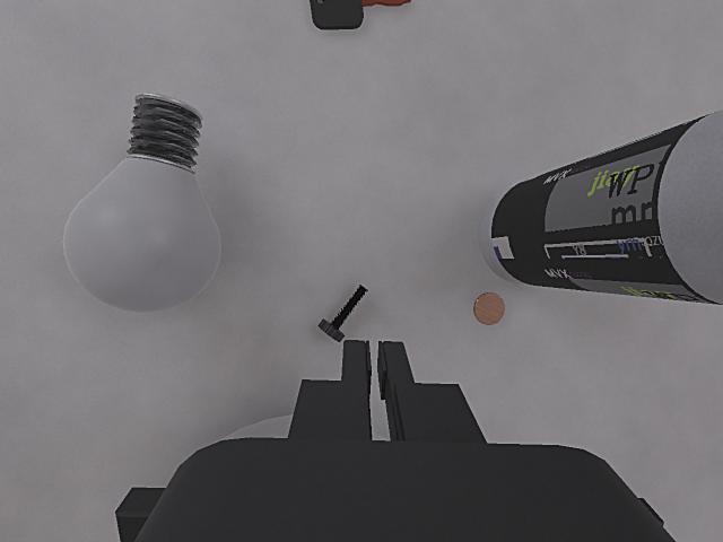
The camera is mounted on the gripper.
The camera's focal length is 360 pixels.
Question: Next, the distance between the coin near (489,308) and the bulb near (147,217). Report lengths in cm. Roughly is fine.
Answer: approx. 17 cm

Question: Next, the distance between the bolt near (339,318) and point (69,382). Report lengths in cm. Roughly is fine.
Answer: approx. 13 cm

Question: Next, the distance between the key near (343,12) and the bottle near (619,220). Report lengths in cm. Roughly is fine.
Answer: approx. 17 cm

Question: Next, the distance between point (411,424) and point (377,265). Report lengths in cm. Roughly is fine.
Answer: approx. 12 cm

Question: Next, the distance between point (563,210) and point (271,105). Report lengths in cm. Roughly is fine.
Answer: approx. 15 cm

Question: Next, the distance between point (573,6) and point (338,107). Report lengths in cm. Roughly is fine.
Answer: approx. 16 cm

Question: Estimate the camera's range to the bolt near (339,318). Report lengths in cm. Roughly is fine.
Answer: approx. 18 cm

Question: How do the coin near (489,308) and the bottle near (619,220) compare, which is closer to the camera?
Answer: the bottle

